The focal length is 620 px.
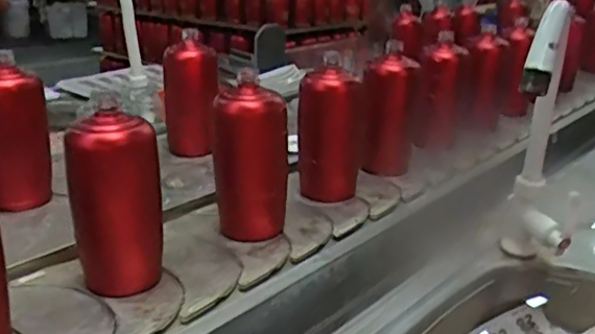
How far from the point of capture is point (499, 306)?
2.364 ft

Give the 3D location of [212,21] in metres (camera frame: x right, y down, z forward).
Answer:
(-0.287, -0.492, 2.106)

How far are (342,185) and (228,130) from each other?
226 millimetres

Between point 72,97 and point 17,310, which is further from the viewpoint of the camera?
point 72,97

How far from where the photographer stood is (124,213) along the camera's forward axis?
576 millimetres

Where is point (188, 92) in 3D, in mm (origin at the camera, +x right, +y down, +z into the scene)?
(-163, -111, 931)

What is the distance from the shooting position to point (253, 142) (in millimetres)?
665

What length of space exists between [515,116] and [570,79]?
350 millimetres

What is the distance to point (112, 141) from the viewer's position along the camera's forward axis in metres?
0.556

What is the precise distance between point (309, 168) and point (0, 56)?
1.290ft

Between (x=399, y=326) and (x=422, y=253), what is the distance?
181mm

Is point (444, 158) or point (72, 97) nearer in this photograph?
point (444, 158)

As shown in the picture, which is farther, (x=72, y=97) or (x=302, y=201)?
(x=72, y=97)

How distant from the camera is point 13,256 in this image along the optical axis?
0.644 m

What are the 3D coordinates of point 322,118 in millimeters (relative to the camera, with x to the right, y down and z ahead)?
(31, -61, 778)

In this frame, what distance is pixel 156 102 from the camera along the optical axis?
1.083 meters

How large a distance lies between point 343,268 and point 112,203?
0.250 meters

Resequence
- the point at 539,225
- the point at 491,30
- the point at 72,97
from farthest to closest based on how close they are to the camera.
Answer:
the point at 72,97 → the point at 491,30 → the point at 539,225

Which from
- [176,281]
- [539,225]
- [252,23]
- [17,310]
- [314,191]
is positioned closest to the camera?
[17,310]

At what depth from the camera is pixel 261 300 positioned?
58.3 centimetres

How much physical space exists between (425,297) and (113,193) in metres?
0.336

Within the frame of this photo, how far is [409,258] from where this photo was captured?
2.489ft

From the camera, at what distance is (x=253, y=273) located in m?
0.639
